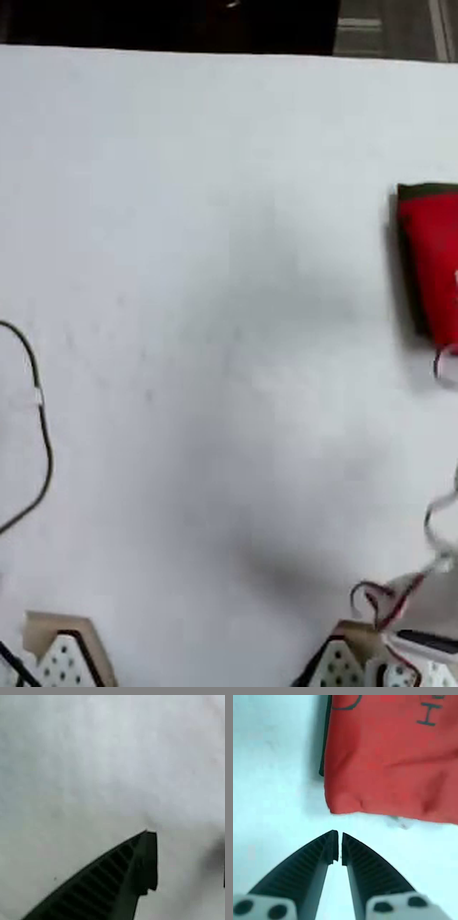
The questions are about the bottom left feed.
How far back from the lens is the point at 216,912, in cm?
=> 12.7 cm.
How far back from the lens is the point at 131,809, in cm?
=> 13.2 cm.
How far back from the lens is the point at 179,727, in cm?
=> 12.4 cm.
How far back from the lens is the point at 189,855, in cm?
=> 12.8 cm.
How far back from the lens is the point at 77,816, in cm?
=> 13.9 cm.
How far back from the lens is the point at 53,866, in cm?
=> 14.4 cm.
